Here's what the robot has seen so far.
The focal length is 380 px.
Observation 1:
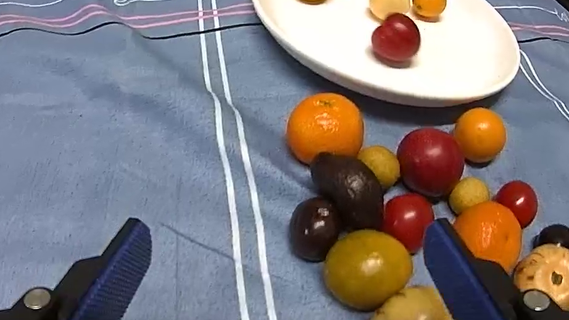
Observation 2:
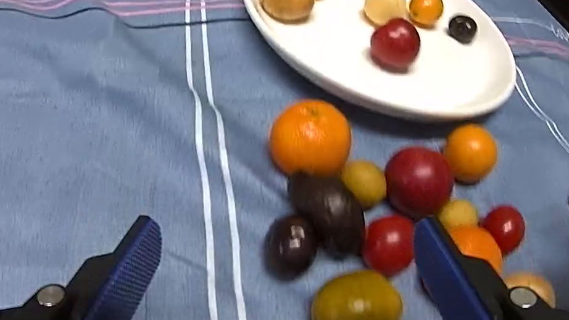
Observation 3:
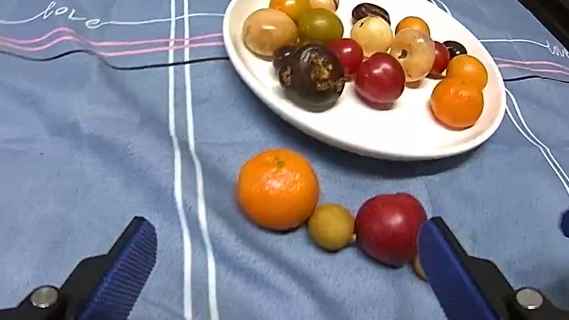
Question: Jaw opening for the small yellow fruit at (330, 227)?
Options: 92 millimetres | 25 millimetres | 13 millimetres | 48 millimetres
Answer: 25 millimetres

